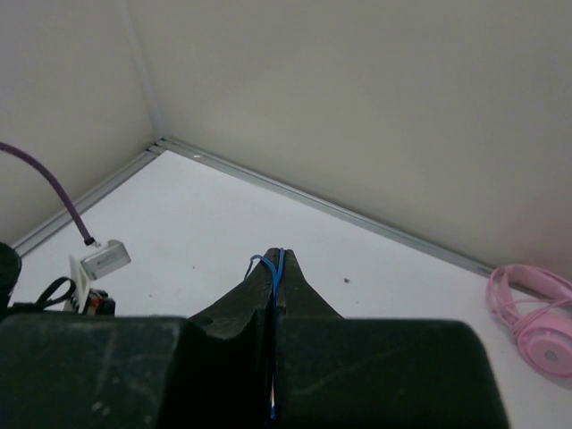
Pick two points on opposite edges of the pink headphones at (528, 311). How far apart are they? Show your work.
True span ≈ 18.4 cm
Edge pixels: (528, 265), (528, 364)
Span in pixels = 364 − 265 = 99 px
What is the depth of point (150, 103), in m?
0.922
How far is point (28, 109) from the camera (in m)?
0.670
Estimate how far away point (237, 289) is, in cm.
9.9
